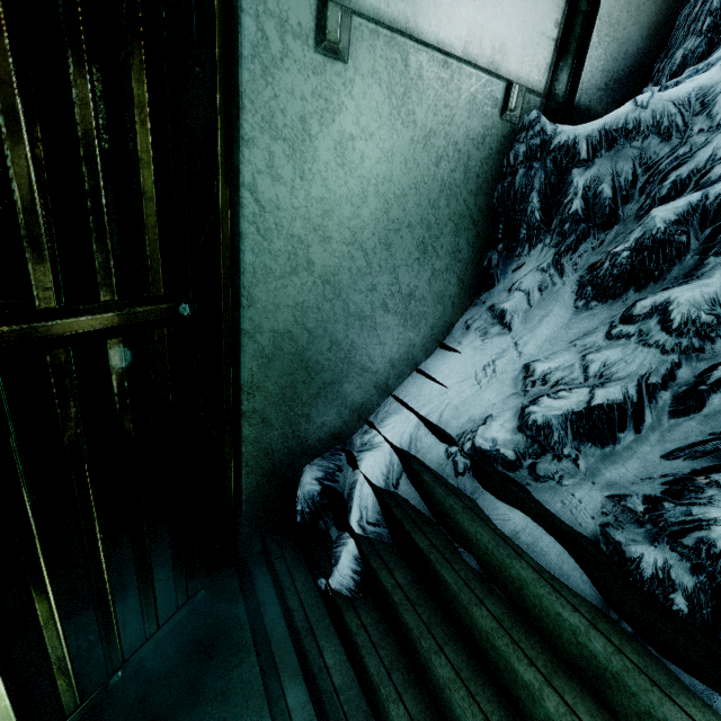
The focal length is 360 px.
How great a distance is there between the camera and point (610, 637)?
3.49ft

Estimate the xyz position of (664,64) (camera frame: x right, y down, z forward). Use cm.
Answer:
(180, -176, 214)

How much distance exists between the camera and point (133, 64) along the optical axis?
0.97 m

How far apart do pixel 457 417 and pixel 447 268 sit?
0.82 meters

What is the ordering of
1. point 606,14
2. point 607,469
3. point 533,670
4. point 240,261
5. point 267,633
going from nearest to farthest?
point 533,670
point 607,469
point 240,261
point 267,633
point 606,14

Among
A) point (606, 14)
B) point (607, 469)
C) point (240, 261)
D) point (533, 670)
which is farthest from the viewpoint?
point (606, 14)

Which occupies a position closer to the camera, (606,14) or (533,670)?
(533,670)

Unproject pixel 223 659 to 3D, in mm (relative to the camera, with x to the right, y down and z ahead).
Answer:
(-605, 1322, 1593)

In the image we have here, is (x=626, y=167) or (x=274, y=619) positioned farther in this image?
(x=274, y=619)

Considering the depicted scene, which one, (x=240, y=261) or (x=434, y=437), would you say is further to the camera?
(x=434, y=437)

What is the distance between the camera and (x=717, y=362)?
1.12 metres

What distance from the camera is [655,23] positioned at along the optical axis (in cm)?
209

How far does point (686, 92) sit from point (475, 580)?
2.16 meters

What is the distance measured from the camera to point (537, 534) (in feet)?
4.34

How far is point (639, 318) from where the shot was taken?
128 centimetres

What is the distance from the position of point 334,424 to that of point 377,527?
0.58 m

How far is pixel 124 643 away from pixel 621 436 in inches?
87.6

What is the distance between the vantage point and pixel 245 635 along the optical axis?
1691 millimetres

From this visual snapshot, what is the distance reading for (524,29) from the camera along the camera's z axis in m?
1.72

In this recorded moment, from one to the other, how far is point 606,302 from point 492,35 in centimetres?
132

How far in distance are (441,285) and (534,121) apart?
916 millimetres

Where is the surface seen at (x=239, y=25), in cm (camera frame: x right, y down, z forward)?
(-41, -113, 121)

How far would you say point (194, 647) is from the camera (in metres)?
1.62
